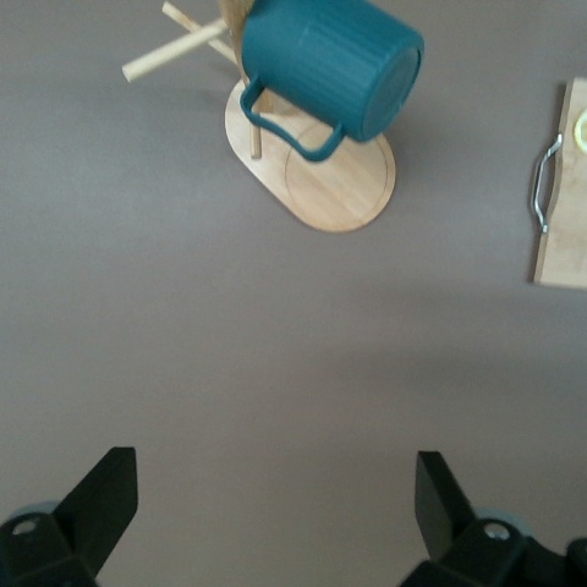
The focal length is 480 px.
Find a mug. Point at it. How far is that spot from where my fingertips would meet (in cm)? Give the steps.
Where the fingertips would meet: pixel (277, 477), depth ≈ 16.4 cm
Mug: pixel (343, 60), depth ≈ 28.2 cm
Forward = object depth - fingertip depth = 28.2 - 16.4 = 11.8 cm
Right of the fingertips ≈ 3.2 cm
Down from the fingertips ≈ -20.5 cm
Straight-line distance = √(forward² + right² + down²) = √(11.8² + 3.2² + (-20.5)²) = 23.9 cm
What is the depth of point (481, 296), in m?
0.586
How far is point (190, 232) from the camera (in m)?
0.563
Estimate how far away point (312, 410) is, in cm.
59.7
